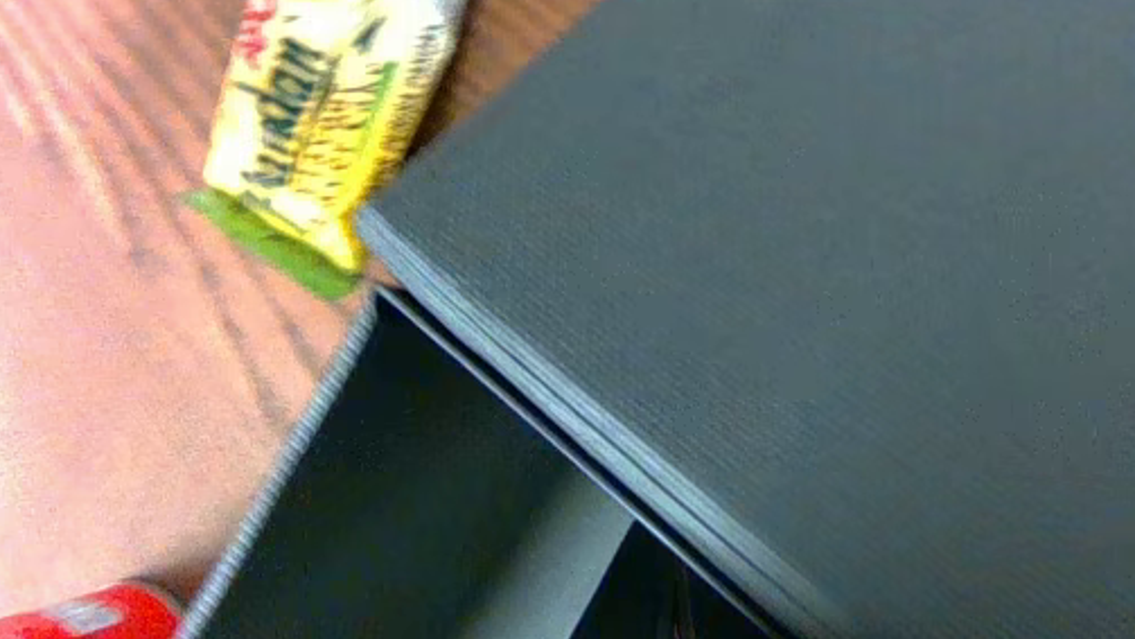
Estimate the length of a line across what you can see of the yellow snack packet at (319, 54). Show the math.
Physical size ≈ 4.6 cm
Opposite edges: (239, 30), (431, 89)
Size in the image = √((431 − 239)² + (89 − 30)²) = 201 px
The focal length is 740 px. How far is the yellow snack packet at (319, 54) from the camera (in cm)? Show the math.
Depth = focal length × physical size ÷ size in the image = 740 × 4.6 ÷ 201 = 16.9 cm
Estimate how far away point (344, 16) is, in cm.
15.8
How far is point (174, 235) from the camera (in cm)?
20.9
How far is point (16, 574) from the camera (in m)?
0.23
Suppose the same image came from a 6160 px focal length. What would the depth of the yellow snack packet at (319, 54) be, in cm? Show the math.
Depth = focal length × physical size ÷ size in the image = 6160 × 4.6 ÷ 201 = 141.0 cm
